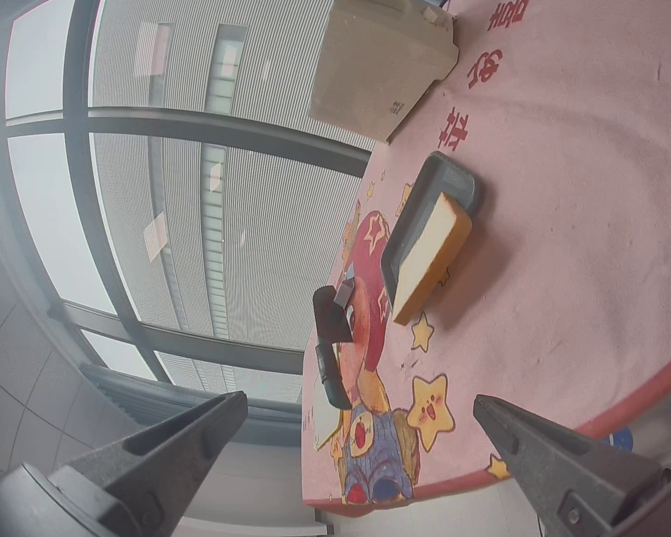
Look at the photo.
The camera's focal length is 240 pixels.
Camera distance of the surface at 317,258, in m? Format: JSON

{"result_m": 1.208}

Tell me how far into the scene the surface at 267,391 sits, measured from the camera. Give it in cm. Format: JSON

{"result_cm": 213.5}

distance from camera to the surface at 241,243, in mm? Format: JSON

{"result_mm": 1140}

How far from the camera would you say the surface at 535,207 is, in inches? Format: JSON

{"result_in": 4.5}

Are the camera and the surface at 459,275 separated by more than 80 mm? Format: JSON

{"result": true}

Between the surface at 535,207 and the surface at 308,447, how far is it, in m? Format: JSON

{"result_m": 0.796}

